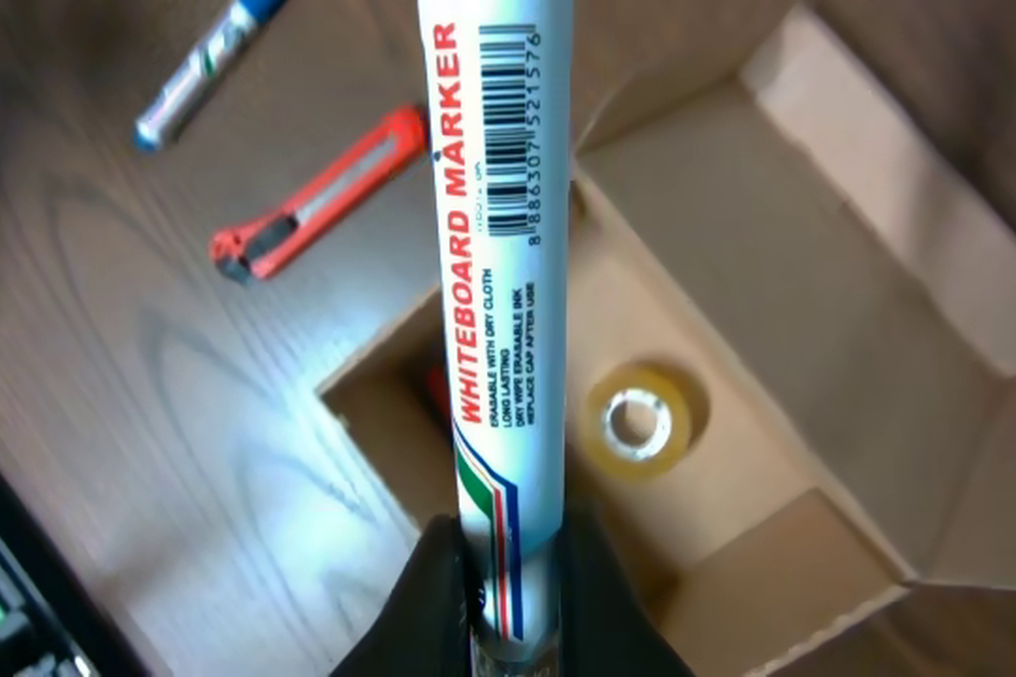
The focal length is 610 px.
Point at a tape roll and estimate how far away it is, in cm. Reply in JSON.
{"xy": [633, 422], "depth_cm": 31.3}
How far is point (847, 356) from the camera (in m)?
0.243
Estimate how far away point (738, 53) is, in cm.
29.6
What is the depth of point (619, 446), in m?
0.312
